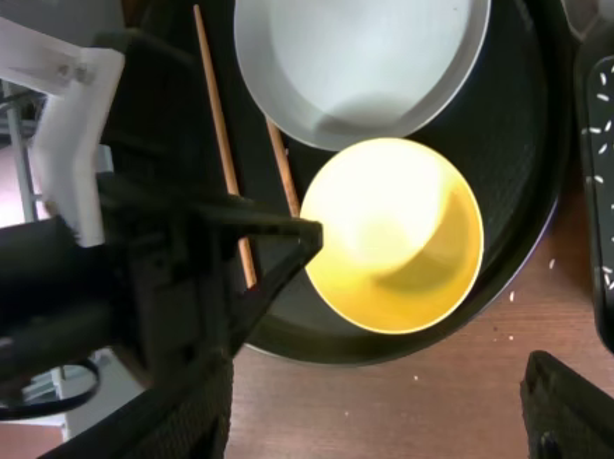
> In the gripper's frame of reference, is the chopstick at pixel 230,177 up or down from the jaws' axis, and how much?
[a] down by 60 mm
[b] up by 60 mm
a
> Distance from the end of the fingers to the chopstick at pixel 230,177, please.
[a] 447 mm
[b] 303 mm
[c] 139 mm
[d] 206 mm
b
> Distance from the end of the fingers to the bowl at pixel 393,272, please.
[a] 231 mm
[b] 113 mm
a
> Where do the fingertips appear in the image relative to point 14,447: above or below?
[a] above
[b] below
a
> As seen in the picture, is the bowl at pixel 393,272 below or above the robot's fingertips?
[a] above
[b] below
a
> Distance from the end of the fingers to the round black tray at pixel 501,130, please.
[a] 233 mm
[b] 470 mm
a
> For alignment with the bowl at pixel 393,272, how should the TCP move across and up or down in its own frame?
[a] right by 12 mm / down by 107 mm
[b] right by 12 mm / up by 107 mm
a
